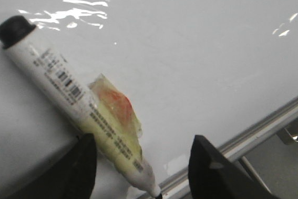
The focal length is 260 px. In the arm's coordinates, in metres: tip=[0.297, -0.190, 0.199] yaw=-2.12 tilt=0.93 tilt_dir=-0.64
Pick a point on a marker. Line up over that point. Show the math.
Marker: at (76, 97)
Going straight down, the gripper lands at: (136, 167)
Offset right in the image ≈ -0.031 m
Offset up in the image ≈ 0.018 m
Image right, in the arm's axes = (cos(yaw), sin(yaw)) = (cos(-2.12), sin(-2.12)) = (-0.522, -0.853)
Image up, in the arm's axes = (-sin(yaw), cos(yaw)) = (0.853, -0.522)
Move = offset right · image right + offset up · image up = -0.031 · (-0.522, -0.853) + 0.018 · (0.853, -0.522) = (0.032, 0.017) m
New position = tip + move = (0.297, -0.190) + (0.032, 0.017) = (0.329, -0.173) m
Length of the move = √(0.032² + 0.017²) = 0.036 m
Already lined up (within 0.02 m)? 0.036 ≥ 0.02, so no
